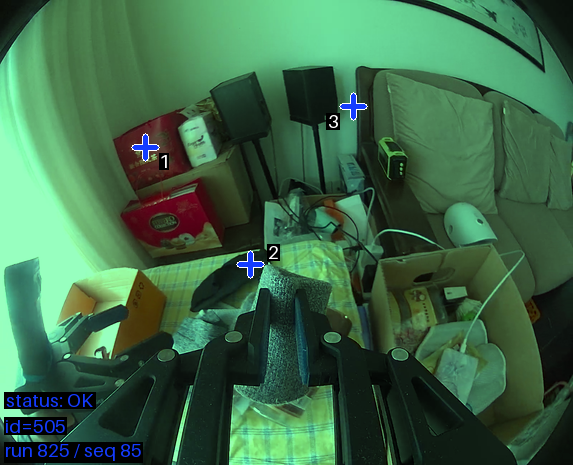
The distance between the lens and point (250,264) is 409 mm.
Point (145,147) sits 567 mm from the camera.
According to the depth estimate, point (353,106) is 825 mm from the camera.
